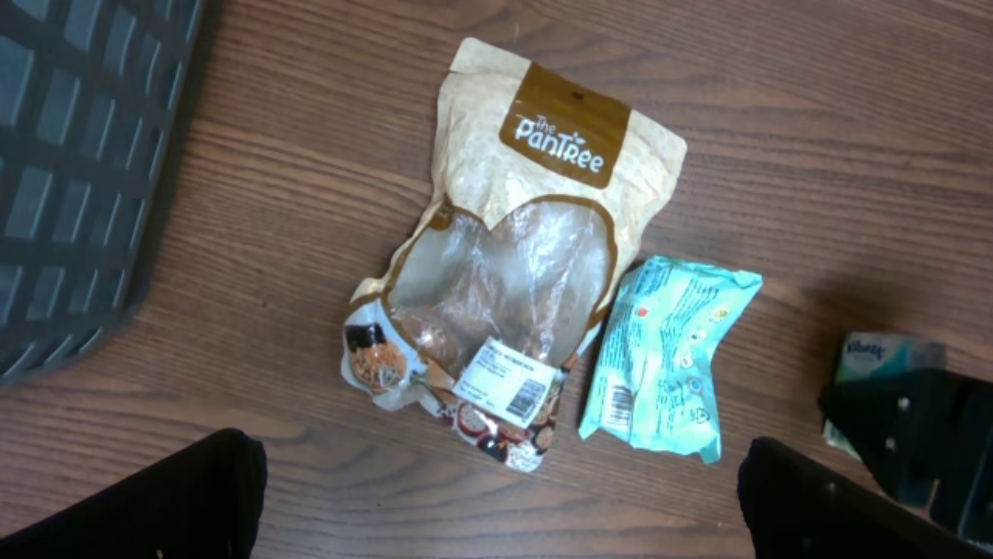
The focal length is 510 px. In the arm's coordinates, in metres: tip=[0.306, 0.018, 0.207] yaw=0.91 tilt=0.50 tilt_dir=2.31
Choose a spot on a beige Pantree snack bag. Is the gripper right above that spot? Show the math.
Beige Pantree snack bag: pixel (470, 326)
Where the gripper would land: (464, 354)
Offset right in the image ≈ 0.003 m
Offset up in the image ≈ 0.015 m
Image right, in the arm's axes = (cos(yaw), sin(yaw)) = (cos(0.91), sin(0.91)) = (0.614, 0.790)
Image up, in the arm's axes = (-sin(yaw), cos(yaw)) = (-0.790, 0.614)
Move = offset right × image right + offset up × image up = 0.003 × (0.614, 0.790) + 0.015 × (-0.790, 0.614) = (-0.010, 0.012) m
Target = tip + move = (0.306, 0.018) + (-0.010, 0.012) = (0.296, 0.030) m
Length of the move = √((-0.010)² + 0.012²) = 0.016 m
Lined up (within 0.02 m)? 0.016 < 0.02, so yes
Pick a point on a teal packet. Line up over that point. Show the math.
Teal packet: pixel (680, 303)
Where the gripper would land: (464, 354)
Offset right in the image ≈ 0.123 m
Offset up in the image ≈ 0.029 m
Image right, in the arm's axes = (cos(yaw), sin(yaw)) = (cos(0.91), sin(0.91)) = (0.614, 0.790)
Image up, in the arm's axes = (-sin(yaw), cos(yaw)) = (-0.790, 0.614)
Move = offset right × image right + offset up × image up = 0.123 × (0.614, 0.790) + 0.029 × (-0.790, 0.614) = (0.053, 0.115) m
Target = tip + move = (0.306, 0.018) + (0.053, 0.115) = (0.359, 0.133) m
Length of the move = √(0.053² + 0.115²) = 0.127 m
Lined up before moving (within 0.02 m)? 0.127 ≥ 0.02, so no
